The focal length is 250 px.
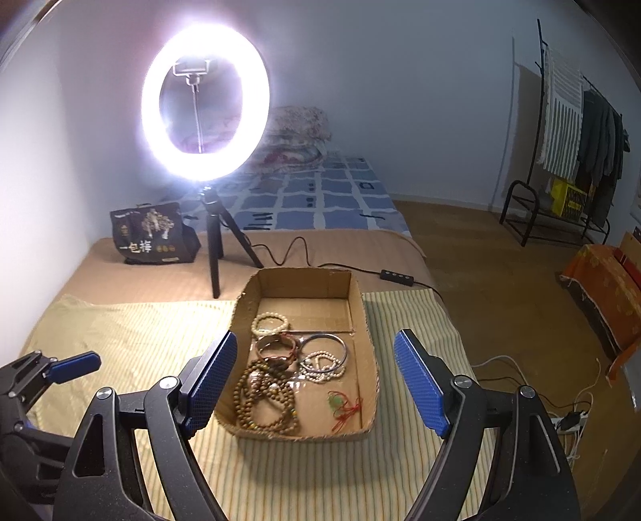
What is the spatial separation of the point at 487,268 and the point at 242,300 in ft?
3.949

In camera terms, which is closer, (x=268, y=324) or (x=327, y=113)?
(x=268, y=324)

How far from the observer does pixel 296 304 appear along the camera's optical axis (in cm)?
41.0

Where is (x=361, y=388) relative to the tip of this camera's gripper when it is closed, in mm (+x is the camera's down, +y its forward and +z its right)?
(117, 149, 56)

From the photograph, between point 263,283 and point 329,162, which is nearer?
point 263,283

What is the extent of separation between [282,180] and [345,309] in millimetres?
791

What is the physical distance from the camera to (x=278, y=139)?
3.300ft

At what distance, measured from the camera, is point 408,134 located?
138.3 cm

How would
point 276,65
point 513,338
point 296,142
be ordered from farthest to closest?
point 276,65
point 296,142
point 513,338

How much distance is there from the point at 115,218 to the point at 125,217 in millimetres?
38

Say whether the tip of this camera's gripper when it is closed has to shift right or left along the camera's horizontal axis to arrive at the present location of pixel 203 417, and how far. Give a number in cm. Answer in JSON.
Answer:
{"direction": "left", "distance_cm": 4.0}

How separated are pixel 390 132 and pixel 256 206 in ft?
3.709

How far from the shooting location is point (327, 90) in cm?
123.7

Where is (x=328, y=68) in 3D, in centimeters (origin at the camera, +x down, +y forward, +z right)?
(-120.1, 114.0, 8.0)

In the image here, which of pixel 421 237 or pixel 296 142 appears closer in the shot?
pixel 296 142

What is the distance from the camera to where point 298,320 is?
1.251 ft

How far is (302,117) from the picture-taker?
0.945 meters

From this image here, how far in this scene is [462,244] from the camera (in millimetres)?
1216

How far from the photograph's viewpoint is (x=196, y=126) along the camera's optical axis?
0.306 m

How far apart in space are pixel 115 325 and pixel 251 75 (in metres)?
0.484

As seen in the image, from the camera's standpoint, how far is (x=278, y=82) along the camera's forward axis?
1201mm

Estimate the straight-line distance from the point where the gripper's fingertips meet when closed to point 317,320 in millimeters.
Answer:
254

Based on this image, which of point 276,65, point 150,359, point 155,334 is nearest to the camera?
point 150,359

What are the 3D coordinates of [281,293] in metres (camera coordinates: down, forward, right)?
(0.047, 0.418, -0.058)

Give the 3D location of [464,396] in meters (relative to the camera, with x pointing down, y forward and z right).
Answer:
(0.041, 0.060, 0.047)

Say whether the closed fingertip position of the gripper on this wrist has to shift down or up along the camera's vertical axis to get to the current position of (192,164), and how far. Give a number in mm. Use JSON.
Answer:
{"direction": "up", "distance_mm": 204}

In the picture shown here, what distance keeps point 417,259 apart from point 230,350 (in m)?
0.513
